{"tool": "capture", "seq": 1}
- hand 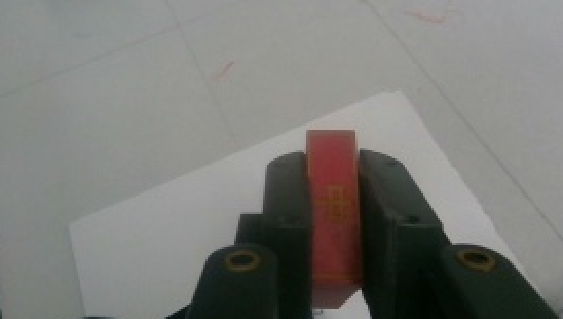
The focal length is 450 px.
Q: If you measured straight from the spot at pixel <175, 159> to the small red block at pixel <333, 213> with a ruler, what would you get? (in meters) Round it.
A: 0.12 meters
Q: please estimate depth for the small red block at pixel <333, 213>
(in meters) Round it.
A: 0.09 meters
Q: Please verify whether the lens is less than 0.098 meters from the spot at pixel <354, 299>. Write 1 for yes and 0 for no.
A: 0
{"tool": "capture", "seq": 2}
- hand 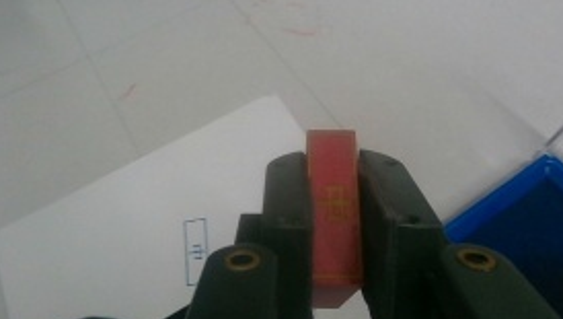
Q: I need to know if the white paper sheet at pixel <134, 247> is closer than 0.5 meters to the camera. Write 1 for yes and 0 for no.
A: 1
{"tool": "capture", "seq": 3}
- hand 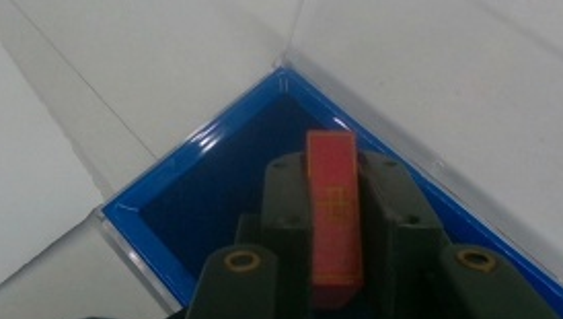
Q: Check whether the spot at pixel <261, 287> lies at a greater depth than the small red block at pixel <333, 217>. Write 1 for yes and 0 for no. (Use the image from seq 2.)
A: 0
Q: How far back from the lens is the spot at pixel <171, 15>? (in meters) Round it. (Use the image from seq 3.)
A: 0.20 meters
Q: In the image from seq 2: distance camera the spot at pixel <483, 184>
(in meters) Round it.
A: 0.20 meters
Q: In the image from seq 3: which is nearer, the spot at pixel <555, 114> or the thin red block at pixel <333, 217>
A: the thin red block at pixel <333, 217>
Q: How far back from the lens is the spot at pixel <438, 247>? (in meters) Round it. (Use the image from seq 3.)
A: 0.07 meters
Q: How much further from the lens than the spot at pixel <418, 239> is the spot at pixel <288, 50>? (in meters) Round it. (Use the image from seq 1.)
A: 0.14 meters
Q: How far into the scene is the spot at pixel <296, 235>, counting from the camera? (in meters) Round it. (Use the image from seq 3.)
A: 0.08 meters
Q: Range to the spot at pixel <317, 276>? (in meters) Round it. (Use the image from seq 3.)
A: 0.09 meters
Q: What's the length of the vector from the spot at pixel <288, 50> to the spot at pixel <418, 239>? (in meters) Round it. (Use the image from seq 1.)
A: 0.16 meters
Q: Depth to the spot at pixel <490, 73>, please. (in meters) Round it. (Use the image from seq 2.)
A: 0.23 meters
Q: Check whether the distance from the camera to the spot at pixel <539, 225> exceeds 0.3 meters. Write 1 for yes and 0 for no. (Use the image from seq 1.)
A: 0
